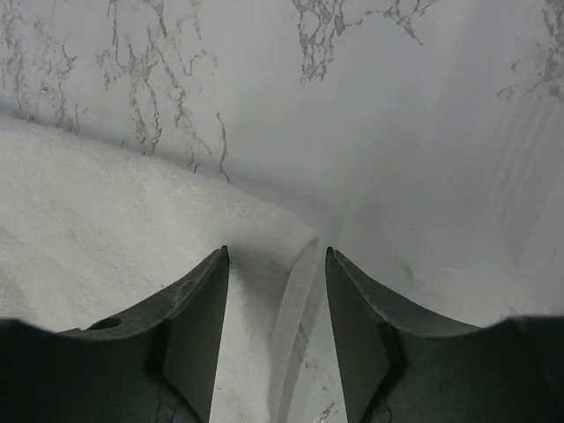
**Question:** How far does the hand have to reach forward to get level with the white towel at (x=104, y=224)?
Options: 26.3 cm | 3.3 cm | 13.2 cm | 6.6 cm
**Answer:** 3.3 cm

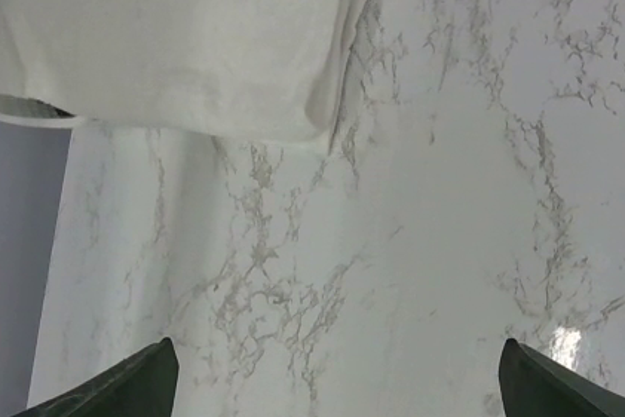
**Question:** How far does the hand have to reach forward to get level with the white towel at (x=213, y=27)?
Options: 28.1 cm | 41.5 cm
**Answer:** 41.5 cm

